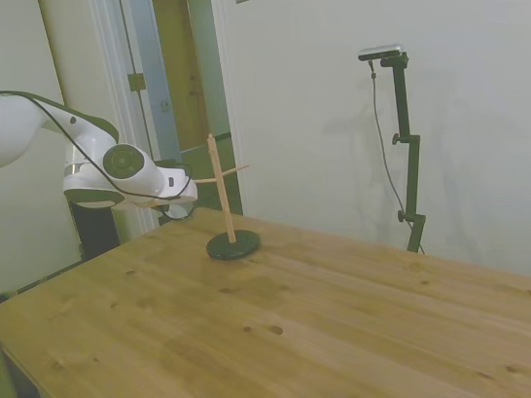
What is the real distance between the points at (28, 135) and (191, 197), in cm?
37.5
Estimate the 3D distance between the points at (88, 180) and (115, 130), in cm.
13.1
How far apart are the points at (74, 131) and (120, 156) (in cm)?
11.7
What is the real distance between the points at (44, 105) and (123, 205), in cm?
32.2
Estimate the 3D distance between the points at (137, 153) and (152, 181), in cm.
6.9
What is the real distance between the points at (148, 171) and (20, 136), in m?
0.221
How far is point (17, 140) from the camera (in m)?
0.544
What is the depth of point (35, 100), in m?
0.615
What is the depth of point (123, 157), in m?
0.694
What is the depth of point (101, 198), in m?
0.717
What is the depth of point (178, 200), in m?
0.903
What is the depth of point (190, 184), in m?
0.871
